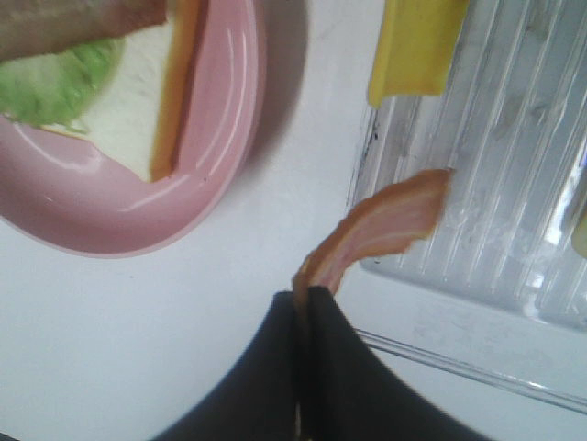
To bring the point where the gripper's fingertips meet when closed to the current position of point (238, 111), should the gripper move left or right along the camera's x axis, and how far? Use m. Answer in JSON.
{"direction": "left", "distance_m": 0.026}

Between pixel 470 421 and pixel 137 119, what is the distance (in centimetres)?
23.4

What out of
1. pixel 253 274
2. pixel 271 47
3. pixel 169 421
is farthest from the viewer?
pixel 169 421

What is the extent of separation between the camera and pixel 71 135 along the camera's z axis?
0.235 metres

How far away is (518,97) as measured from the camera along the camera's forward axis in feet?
0.637

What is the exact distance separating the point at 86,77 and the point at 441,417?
8.30 inches

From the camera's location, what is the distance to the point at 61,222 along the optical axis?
10.32 inches

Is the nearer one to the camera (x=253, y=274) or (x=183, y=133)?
(x=183, y=133)

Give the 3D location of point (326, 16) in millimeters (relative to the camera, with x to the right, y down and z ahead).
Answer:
(15, -83, 204)

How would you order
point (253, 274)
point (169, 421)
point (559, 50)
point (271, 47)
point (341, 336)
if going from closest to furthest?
point (341, 336)
point (559, 50)
point (271, 47)
point (253, 274)
point (169, 421)

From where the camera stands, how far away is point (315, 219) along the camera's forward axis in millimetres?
239

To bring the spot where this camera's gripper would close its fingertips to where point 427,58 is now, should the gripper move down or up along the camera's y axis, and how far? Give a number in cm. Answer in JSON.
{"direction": "up", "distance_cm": 8.8}

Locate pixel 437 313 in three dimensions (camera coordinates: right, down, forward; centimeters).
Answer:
(7.4, 5.6, 23.7)

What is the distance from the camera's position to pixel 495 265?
0.722 ft

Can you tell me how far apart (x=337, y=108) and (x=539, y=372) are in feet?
0.542

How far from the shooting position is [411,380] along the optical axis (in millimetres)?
254

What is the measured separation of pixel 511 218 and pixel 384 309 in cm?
7.8

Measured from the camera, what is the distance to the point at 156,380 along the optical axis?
306mm

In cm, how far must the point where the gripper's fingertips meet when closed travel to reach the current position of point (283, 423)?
5.6

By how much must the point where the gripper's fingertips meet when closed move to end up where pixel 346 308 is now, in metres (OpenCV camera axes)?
(0.028, 0.026, 0.130)

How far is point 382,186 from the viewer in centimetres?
22.2

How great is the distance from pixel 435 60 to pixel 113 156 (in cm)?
15.8

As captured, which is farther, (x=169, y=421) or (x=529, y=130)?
(x=169, y=421)

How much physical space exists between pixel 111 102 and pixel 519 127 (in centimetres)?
18.6

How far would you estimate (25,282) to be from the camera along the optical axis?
311mm

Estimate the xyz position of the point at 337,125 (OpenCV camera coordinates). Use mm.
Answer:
(21, -38, 220)

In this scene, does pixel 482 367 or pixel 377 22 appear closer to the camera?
pixel 377 22
